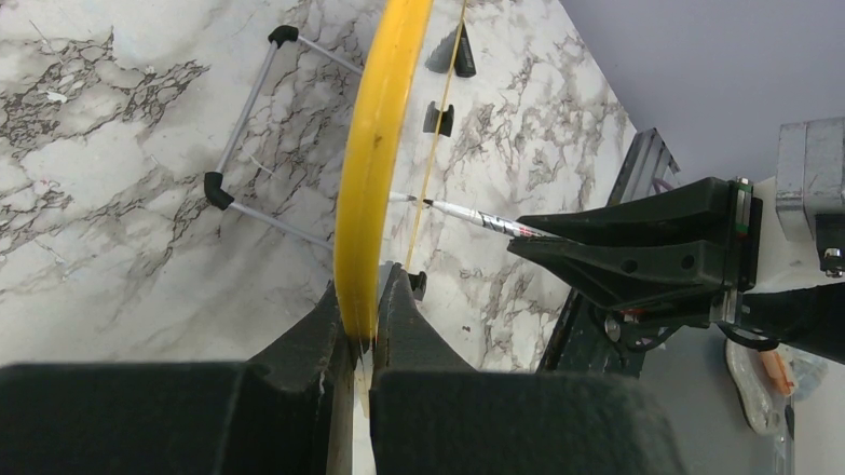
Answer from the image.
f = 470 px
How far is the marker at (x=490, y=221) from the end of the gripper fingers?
18.2 centimetres

